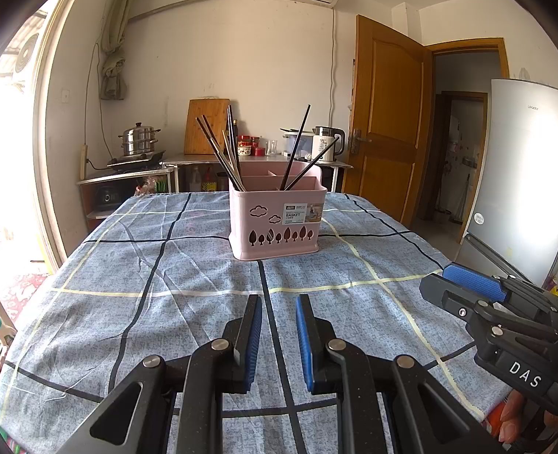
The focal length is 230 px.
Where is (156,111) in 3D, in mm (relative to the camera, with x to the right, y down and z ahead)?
(-950, -916, 1406)

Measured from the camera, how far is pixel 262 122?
1.618m

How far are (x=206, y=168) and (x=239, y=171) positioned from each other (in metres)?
1.352

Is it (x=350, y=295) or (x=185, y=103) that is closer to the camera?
(x=350, y=295)

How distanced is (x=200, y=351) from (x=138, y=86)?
1.997 m

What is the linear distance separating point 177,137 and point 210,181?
458 mm

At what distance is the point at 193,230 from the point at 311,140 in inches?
50.83

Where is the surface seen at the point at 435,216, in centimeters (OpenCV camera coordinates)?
(241.5, -20.7, 287.6)

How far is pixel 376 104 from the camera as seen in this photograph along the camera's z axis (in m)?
1.349

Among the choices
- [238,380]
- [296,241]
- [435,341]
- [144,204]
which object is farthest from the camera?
[144,204]

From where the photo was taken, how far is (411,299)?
0.272 meters

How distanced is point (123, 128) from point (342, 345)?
6.579 feet

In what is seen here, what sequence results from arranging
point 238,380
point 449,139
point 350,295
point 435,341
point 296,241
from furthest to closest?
1. point 449,139
2. point 296,241
3. point 350,295
4. point 435,341
5. point 238,380

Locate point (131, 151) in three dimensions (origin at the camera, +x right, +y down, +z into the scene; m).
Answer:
(-0.959, -0.511, 1.195)

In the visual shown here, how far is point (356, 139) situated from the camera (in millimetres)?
1444

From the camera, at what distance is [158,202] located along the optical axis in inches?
22.44

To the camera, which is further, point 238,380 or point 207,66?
point 207,66

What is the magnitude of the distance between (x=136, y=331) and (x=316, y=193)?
31.0cm

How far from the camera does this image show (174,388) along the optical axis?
58 mm

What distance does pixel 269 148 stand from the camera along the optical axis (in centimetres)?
163.0

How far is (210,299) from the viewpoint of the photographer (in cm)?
25.7

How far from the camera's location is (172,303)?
240mm

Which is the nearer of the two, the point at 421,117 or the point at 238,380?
the point at 238,380
